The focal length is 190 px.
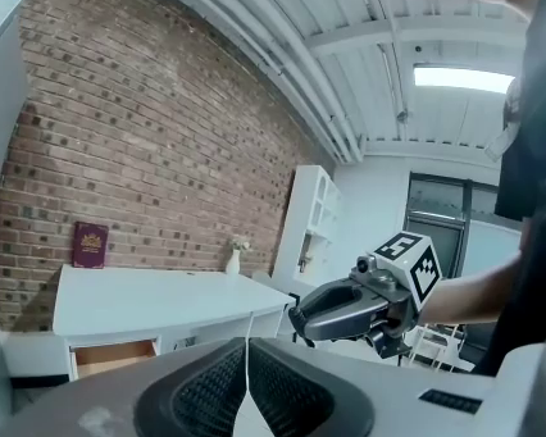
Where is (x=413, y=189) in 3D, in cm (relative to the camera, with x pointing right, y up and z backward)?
(205.1, 47.1, -260.9)

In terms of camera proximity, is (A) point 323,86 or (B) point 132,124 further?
(A) point 323,86

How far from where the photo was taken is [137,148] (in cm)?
84.9

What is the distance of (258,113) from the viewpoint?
1.56 metres

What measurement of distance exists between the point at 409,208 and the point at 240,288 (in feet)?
8.85

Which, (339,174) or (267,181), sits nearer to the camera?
(267,181)

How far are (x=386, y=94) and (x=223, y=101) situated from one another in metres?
1.76

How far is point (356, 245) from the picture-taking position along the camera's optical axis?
103.73 inches

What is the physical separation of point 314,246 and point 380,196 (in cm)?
122.1

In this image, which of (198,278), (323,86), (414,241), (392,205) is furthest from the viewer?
(392,205)

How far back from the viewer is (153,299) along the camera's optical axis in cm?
62.3

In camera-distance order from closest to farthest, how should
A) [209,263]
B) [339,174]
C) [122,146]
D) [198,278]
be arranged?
[122,146] < [198,278] < [209,263] < [339,174]

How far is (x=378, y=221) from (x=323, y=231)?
38.60 inches

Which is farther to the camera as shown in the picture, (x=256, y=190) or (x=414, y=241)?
(x=256, y=190)

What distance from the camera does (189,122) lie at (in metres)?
1.08

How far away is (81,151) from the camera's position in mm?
624

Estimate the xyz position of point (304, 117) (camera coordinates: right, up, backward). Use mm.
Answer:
(376, 1160, -2153)

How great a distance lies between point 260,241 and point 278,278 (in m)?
0.43

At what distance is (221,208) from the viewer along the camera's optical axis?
4.457ft

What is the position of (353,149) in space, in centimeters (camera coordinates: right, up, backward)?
(106.1, 92.1, -250.1)

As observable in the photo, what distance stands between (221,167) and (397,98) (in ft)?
6.76

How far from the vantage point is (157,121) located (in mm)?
914

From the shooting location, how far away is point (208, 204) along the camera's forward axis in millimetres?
1265
